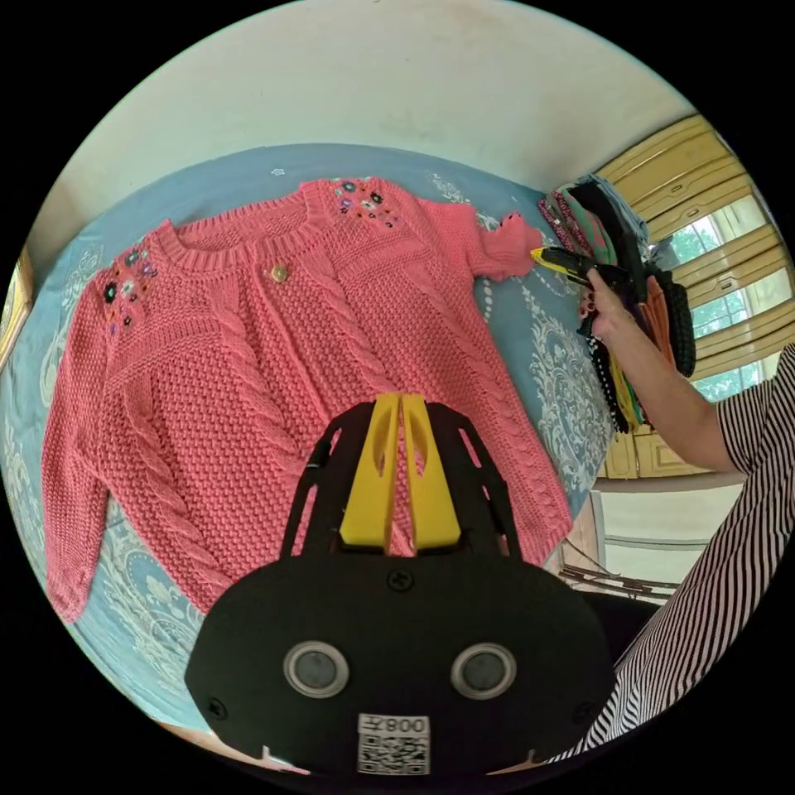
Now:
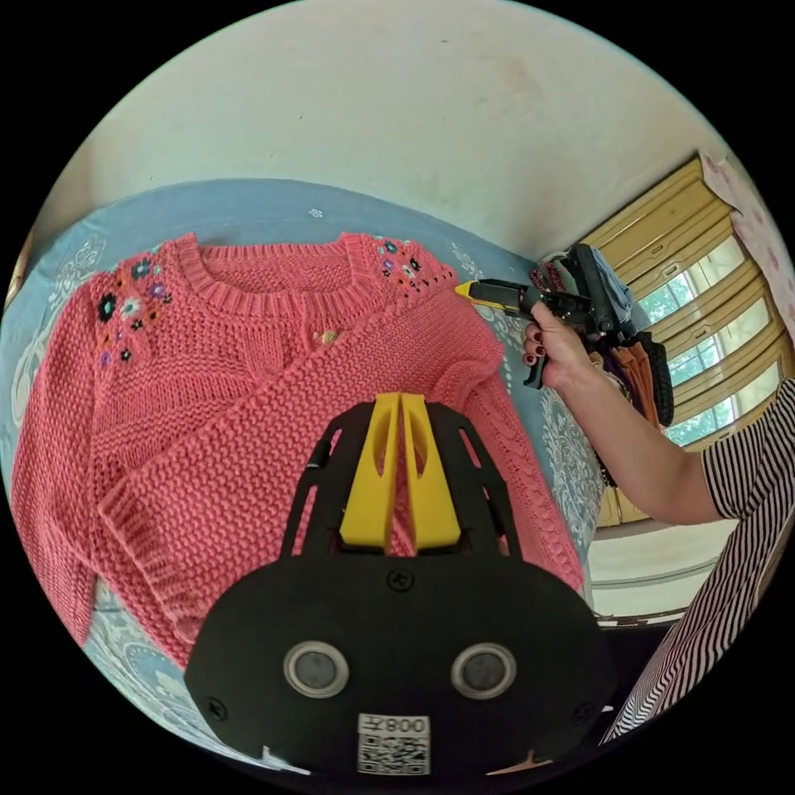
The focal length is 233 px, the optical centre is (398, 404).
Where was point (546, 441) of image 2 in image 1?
[535, 370]
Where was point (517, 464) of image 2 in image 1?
[485, 386]
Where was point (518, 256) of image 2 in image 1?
[524, 186]
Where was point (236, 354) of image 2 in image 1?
[204, 300]
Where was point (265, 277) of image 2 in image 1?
[229, 236]
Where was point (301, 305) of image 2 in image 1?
[253, 251]
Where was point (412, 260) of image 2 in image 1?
[374, 194]
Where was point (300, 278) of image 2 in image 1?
[258, 230]
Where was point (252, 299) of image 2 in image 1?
[215, 256]
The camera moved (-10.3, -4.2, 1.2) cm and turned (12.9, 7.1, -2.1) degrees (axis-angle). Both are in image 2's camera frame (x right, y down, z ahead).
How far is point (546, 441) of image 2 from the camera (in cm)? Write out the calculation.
Match in image 1: (535, 370)
Lens distortion: too large to triangulate
Depth by eye ≈ 45.8 cm
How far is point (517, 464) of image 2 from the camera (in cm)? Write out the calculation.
Match in image 1: (485, 386)
Lens distortion: too large to triangulate
Depth by eye ≈ 34.0 cm
